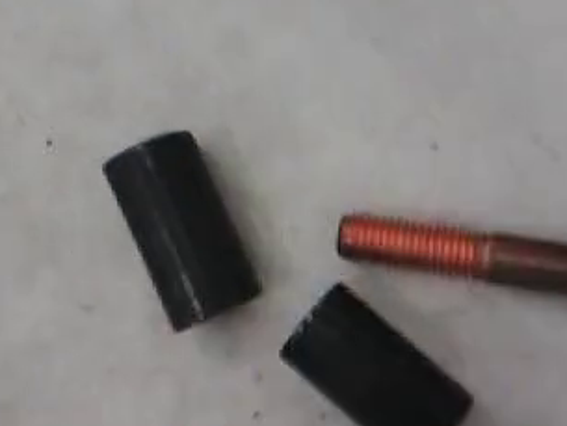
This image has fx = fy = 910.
Do you see a copper bolt anywhere? Answer yes or no. yes
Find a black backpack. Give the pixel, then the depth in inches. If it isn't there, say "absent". absent
Find a black sleeve. Give the pixel, then the depth in inches. If it isn't there, say "absent". x=181, y=227, 6 inches
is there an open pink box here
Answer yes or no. no
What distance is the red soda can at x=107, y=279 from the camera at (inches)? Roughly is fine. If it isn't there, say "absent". absent
